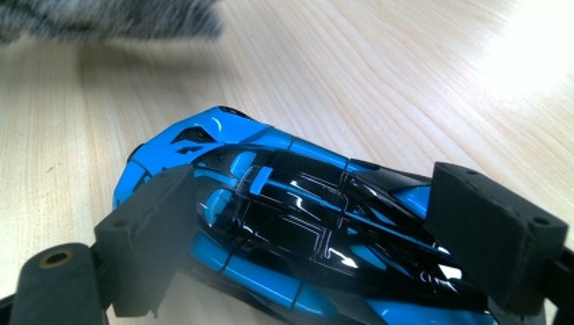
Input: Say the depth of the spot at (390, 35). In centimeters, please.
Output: 21.4 cm
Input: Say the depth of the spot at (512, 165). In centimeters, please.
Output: 15.1 cm
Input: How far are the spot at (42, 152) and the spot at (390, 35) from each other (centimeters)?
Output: 22.7 cm
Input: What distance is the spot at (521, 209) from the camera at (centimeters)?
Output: 6.1 cm
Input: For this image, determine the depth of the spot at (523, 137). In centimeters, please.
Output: 16.2 cm
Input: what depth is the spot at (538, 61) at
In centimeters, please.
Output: 20.3 cm
